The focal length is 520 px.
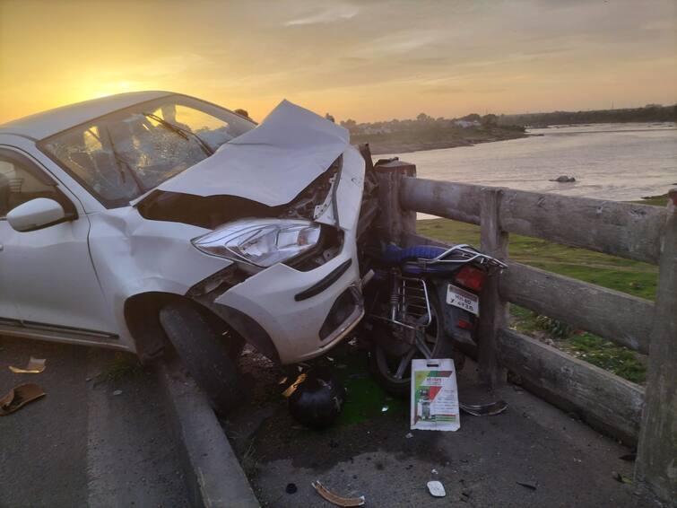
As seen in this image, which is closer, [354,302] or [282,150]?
[354,302]

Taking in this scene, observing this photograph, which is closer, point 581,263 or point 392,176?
point 392,176

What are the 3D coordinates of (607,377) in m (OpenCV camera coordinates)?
(1.36, 0.63, 2.66)

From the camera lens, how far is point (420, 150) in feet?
180

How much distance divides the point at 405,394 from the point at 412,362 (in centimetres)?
21

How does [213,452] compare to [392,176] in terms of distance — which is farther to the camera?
[392,176]

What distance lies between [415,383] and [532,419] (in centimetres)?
71

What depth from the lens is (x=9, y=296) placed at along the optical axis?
418 cm

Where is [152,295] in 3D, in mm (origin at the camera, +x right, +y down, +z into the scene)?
(-1150, 258, 3248)

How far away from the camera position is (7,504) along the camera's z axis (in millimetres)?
2828

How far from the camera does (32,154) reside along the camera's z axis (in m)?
3.79

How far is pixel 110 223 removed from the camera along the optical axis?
337 cm

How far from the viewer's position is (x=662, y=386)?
205cm

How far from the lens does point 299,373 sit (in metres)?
3.42

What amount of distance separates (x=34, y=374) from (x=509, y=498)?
13.1 feet

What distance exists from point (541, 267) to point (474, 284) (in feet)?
11.8

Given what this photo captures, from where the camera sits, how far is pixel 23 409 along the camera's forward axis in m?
3.92

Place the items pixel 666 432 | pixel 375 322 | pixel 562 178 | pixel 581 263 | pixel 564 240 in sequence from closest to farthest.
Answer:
pixel 666 432, pixel 564 240, pixel 375 322, pixel 581 263, pixel 562 178

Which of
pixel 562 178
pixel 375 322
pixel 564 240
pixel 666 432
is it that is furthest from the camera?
pixel 562 178

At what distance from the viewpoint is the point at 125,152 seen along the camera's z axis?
155 inches

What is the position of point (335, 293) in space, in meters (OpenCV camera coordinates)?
(-0.02, 0.23, 3.03)

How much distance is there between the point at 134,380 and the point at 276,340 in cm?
186

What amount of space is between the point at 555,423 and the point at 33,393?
3.78 m
